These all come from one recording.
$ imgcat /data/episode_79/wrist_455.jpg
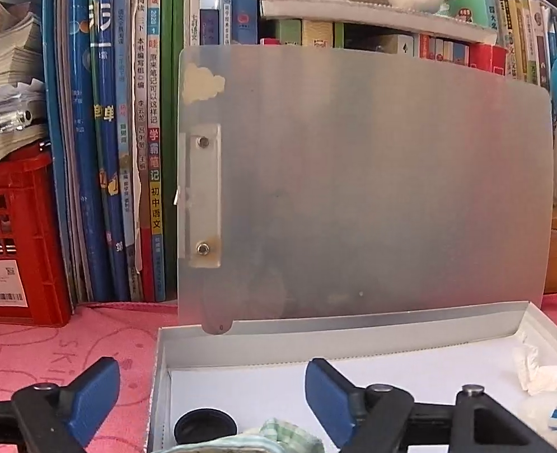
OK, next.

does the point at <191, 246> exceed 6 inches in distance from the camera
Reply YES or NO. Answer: YES.
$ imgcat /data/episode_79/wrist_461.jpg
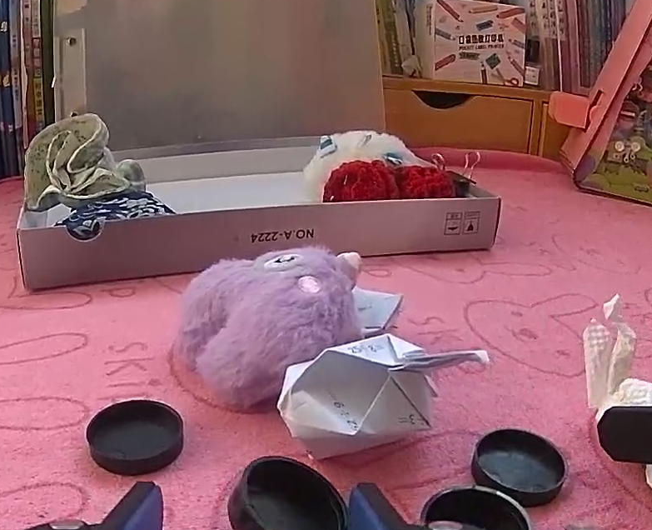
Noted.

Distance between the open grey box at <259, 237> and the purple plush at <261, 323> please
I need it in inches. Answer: ~5.5 inches.
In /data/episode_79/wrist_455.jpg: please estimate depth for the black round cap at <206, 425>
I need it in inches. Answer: ~8.1 inches.
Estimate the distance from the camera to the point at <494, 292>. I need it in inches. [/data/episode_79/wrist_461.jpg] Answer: ~13.9 inches.
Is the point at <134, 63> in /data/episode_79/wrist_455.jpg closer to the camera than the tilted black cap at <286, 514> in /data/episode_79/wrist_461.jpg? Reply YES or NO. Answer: NO.
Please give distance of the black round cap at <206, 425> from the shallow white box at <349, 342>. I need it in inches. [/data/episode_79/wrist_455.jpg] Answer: ~4.6 inches.
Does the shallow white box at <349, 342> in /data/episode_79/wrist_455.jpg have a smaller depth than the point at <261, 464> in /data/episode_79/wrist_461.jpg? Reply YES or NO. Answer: NO.
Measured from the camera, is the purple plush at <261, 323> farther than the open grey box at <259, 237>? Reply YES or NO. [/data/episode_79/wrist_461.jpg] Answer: NO.
